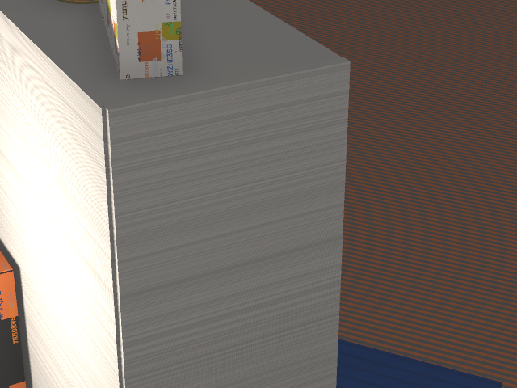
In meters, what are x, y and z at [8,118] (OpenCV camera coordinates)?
(-0.264, -0.080, 1.235)

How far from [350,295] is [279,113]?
2.13 m

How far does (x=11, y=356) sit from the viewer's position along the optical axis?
1380 mm

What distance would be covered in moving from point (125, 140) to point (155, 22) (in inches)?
4.15

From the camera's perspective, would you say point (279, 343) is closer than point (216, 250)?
No

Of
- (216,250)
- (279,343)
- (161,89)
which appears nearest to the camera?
(161,89)

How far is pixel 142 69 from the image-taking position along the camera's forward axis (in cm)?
100.8

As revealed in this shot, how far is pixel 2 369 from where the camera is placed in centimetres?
138.2

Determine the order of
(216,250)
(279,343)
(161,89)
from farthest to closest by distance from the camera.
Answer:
1. (279,343)
2. (216,250)
3. (161,89)

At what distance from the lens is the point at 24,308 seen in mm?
1364

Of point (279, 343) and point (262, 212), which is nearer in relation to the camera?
point (262, 212)

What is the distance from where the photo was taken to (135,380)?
1.08 meters

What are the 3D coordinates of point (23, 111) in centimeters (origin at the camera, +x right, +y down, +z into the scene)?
(-23.7, -8.3, 117.6)

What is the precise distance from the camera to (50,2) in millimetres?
1191

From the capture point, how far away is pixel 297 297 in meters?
1.14

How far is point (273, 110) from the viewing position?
40.60 inches

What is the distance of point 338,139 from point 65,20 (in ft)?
0.97

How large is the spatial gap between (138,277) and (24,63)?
0.25 metres

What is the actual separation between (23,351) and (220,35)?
20.77 inches

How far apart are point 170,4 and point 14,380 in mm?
602

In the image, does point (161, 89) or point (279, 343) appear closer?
point (161, 89)

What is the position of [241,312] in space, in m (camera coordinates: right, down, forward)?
(-0.016, 0.113, 1.113)

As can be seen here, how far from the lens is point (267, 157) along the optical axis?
1050 millimetres
